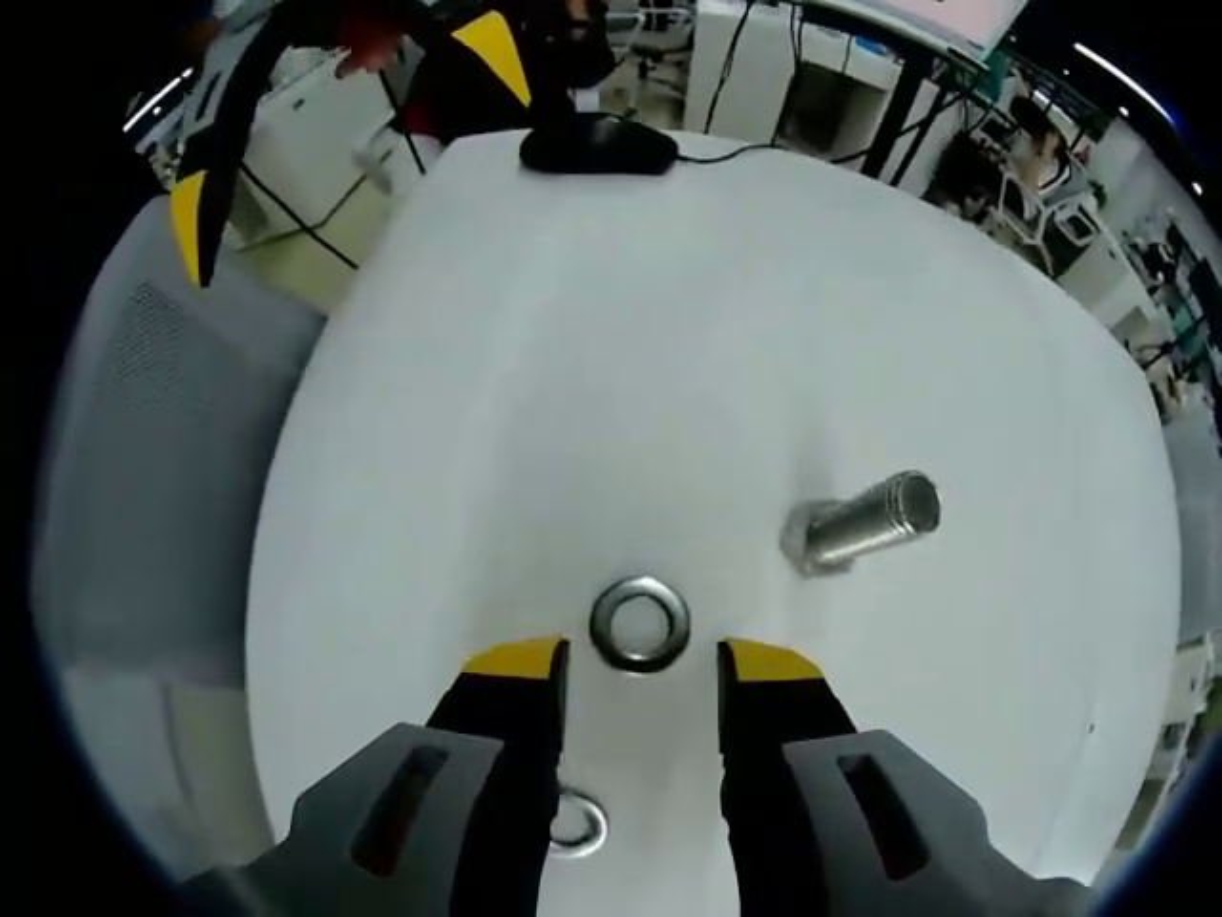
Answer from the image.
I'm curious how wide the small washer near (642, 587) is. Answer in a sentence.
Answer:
The span of the small washer near (642, 587) from edge to edge is 3.4 cm.
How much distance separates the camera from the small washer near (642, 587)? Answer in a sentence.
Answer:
Relative to the camera, the small washer near (642, 587) sits at a depth of 13.7 cm.
